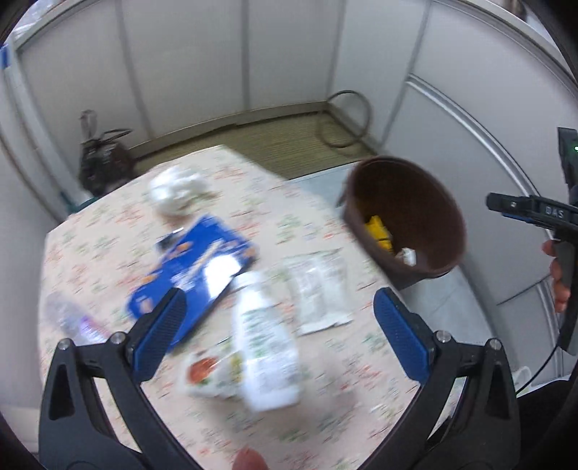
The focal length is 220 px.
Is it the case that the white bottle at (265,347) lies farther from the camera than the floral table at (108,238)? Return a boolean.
false
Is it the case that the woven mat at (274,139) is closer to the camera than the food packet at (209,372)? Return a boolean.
false
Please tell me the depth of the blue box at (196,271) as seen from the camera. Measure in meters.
roughly 0.256 m
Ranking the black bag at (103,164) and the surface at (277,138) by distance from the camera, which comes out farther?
the surface at (277,138)
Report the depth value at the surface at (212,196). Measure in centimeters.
roughly 35.2 cm
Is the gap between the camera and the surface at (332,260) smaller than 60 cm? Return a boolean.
true
